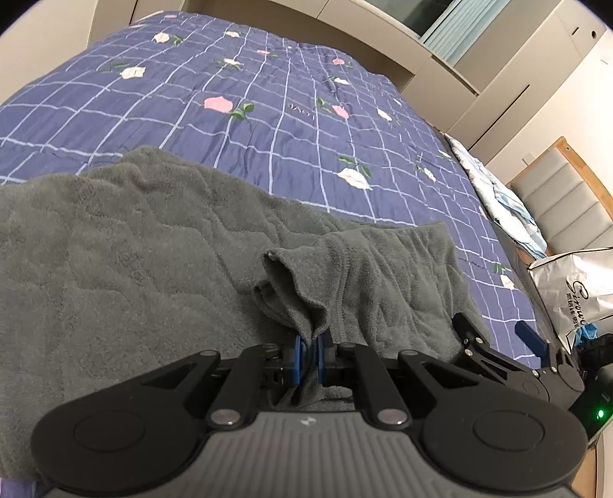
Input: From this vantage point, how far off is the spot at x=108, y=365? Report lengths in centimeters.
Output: 12.2 cm
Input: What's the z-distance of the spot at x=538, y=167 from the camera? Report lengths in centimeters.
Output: 124.6 cm
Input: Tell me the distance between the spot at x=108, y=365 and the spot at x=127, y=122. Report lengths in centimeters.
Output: 26.4 cm
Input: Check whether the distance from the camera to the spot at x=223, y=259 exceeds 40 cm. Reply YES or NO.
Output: NO
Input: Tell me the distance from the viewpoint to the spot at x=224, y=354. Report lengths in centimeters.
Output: 16.1 cm
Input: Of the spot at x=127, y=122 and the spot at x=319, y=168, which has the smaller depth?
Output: the spot at x=127, y=122
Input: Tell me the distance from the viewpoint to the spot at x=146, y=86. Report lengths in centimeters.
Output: 29.6 cm
